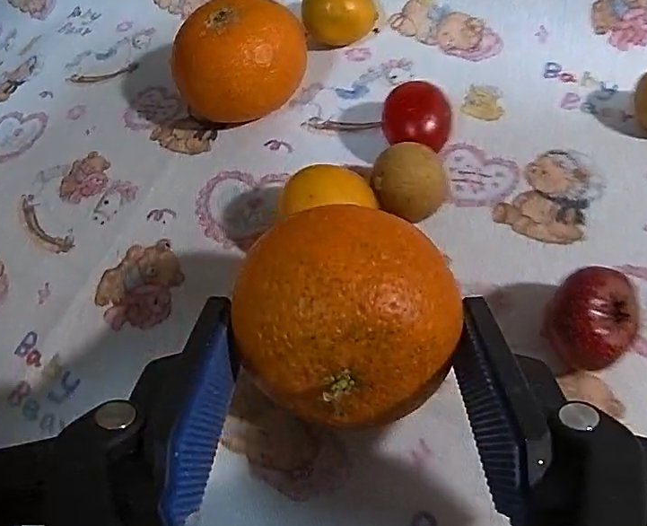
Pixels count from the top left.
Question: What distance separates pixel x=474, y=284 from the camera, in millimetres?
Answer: 153 mm.

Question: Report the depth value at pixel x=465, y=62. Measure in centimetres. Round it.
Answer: I'd say 20 cm.

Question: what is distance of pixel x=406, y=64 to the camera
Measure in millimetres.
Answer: 205 mm.

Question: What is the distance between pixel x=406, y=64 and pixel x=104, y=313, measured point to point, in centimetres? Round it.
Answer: The distance is about 15 cm.

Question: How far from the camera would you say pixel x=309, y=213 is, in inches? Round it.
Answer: I'd estimate 4 in.

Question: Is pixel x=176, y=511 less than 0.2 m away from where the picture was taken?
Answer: Yep

